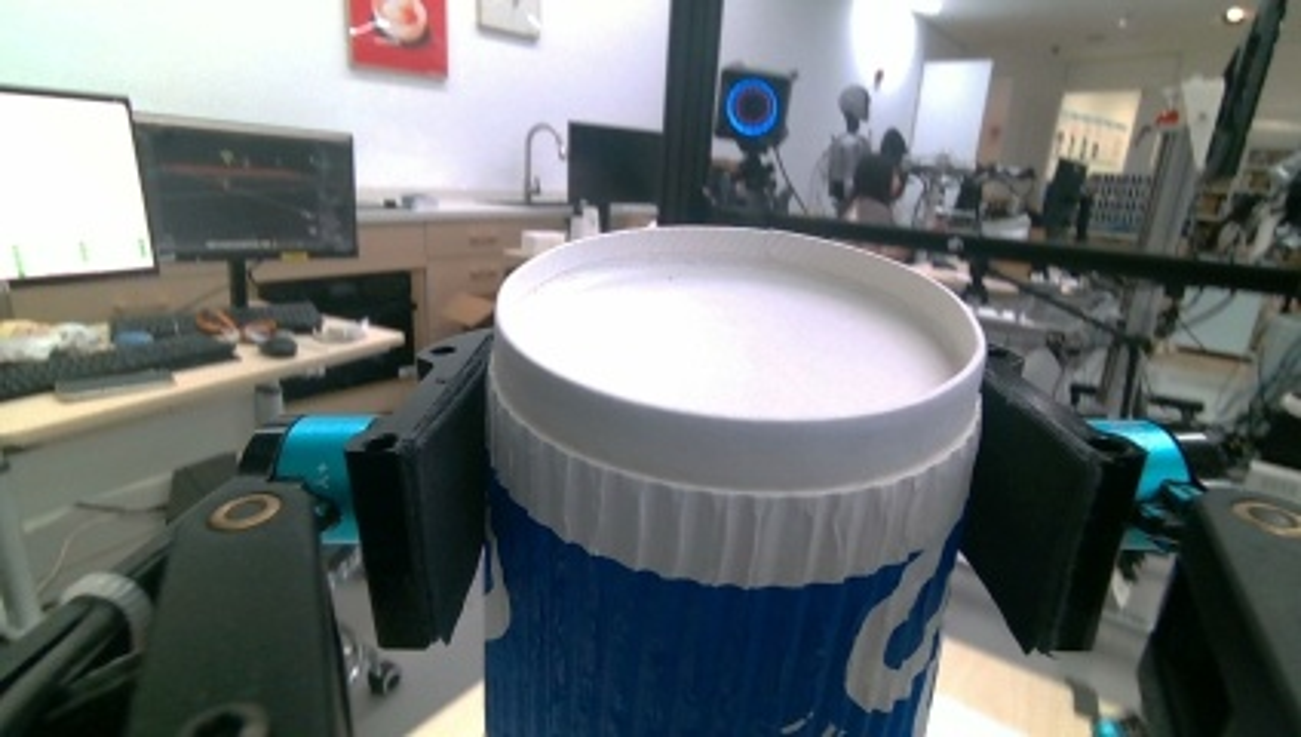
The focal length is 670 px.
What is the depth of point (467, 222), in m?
2.855
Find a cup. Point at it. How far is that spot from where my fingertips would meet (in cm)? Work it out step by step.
Where the fingertips would meet: pixel (707, 411), depth ≈ 11.4 cm
Cup: pixel (722, 612), depth ≈ 6.7 cm
Ahead = object depth − fingertip depth = 6.7 − 11.4 = -4.7 cm
Right of the fingertips ≈ -0.2 cm
Down from the fingertips ≈ 1.7 cm
Straight-line distance = √(ahead² + right² + down²) = √((-4.7)² + (-0.2)² + 1.7²) = 5.0 cm
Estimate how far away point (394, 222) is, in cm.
259.4
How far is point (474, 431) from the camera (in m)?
0.086
